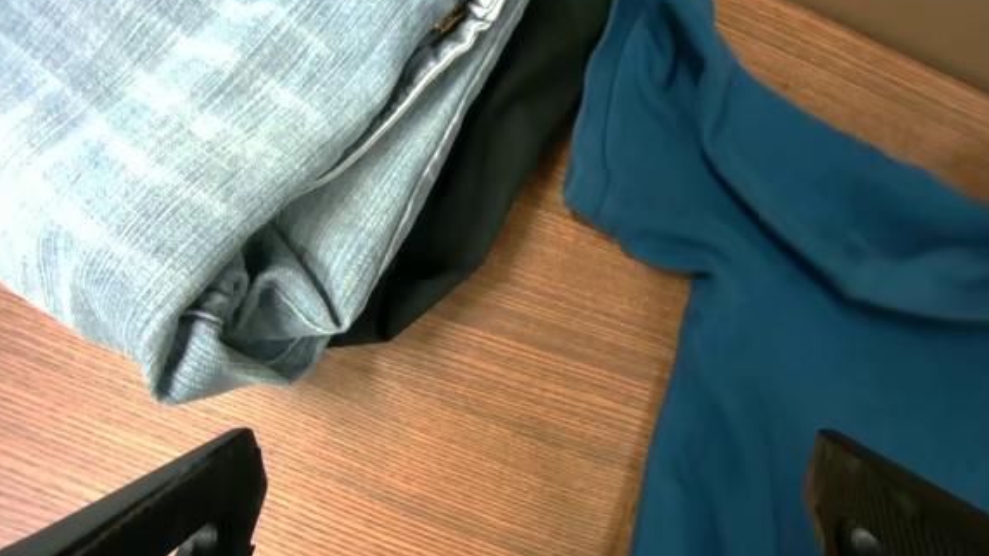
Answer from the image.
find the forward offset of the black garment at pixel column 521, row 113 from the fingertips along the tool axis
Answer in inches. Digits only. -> 7.3
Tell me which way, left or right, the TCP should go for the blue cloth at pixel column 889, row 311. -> right
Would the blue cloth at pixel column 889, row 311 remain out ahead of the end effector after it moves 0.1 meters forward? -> Yes
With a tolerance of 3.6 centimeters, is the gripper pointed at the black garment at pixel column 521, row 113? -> Yes
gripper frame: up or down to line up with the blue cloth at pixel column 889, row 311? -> down
